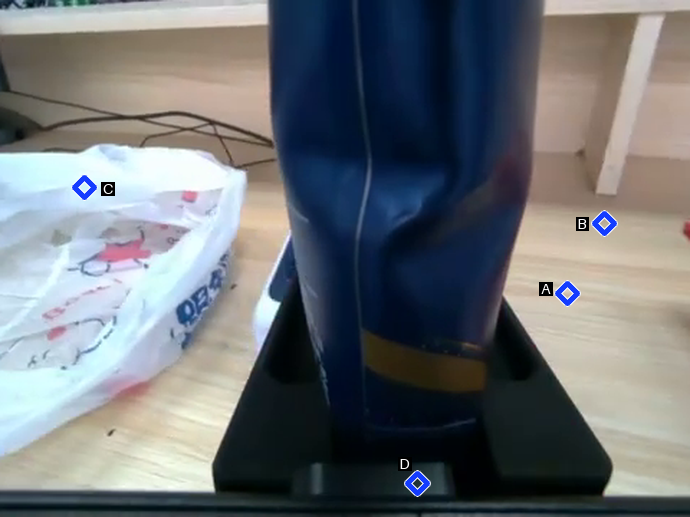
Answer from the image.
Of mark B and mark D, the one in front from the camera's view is mark D.
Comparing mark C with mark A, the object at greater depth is mark C.
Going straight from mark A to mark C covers 43 cm.
